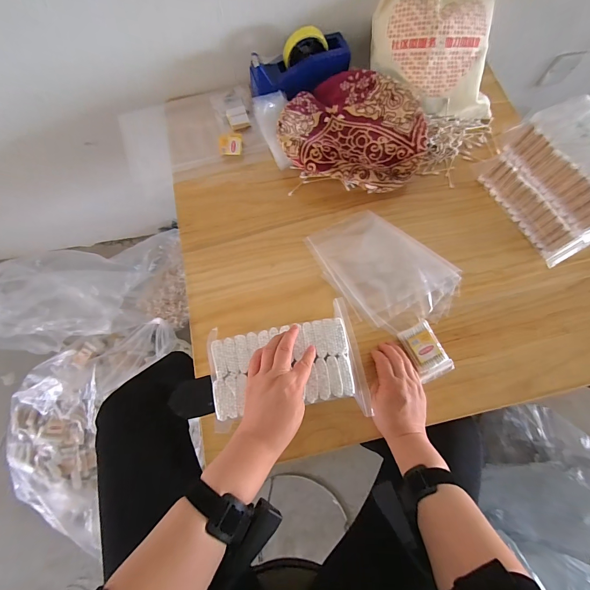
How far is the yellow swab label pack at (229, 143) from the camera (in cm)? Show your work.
Edge pixels: (219, 144), (242, 144)
True size ≈ 5.0 cm
Apparent size = 242 - 219 = 23 px
Focal length ≈ 310 px
Distance = focal length × true size / apparent size = 310 × 5.0 / 23 = 67.4 cm
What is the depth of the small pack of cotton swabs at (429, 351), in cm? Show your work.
Edge pixels: (412, 327), (439, 376)
True size ≈ 9.5 cm
Apparent size = √((439 - 412)² + (376 - 327)²) = 56 px
Distance = focal length × true size / apparent size = 310 × 9.5 / 56 = 52.6 cm
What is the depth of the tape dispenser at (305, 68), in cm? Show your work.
Edge pixels: (250, 82), (351, 55)
True size ≈ 21.5 cm
Apparent size = √((351 - 250)² + (82 - 55)²) = 105 px
Distance = focal length × true size / apparent size = 310 × 21.5 / 105 = 63.5 cm
